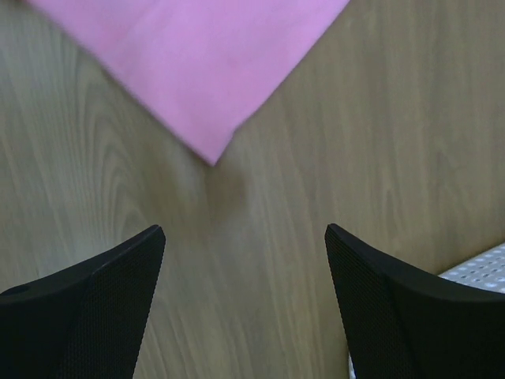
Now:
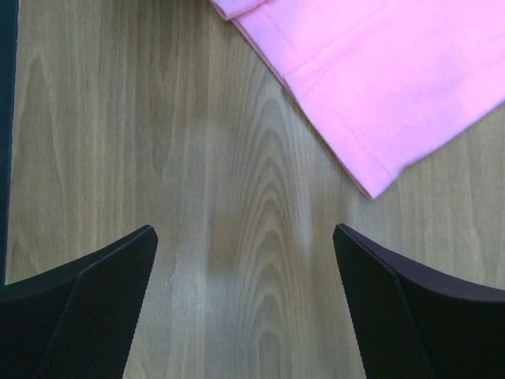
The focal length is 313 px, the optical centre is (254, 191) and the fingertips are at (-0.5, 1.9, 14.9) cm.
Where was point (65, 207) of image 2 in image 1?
out of view
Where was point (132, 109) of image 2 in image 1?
out of view
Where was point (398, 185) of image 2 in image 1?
[232, 147]
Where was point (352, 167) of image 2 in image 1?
[191, 140]
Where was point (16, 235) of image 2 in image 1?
out of view
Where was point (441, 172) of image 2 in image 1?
[264, 127]
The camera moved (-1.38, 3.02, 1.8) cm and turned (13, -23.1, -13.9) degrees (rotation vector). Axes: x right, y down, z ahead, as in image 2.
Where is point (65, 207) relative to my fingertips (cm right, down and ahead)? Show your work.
Same point in image 1: out of view, so can't triangulate
Depth by eye ~ 22.2 cm
Right of the camera ~ -13.6 cm
Down from the camera ~ 1.1 cm
Offset = (right, down, depth) - fingertips = (-13.6, 1.1, 22.2) - (-0.5, 1.9, 14.9) = (-13.1, -0.8, 7.3) cm
Would closing now pinch that exact spot? no
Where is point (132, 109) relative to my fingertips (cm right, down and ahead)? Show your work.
Same point in image 1: out of view, so can't triangulate
Depth by eye ~ 21.7 cm
Right of the camera = (x - centre x) * depth / focal length = (132 - 254) * 21.7 / 313 = -8.5 cm
Down from the camera = (y - centre y) * depth / focal length = (109 - 191) * 21.7 / 313 = -5.7 cm
Offset = (right, down, depth) - fingertips = (-8.5, -5.7, 21.7) - (-0.5, 1.9, 14.9) = (-8.0, -7.6, 6.8) cm
Would closing now pinch that exact spot? no
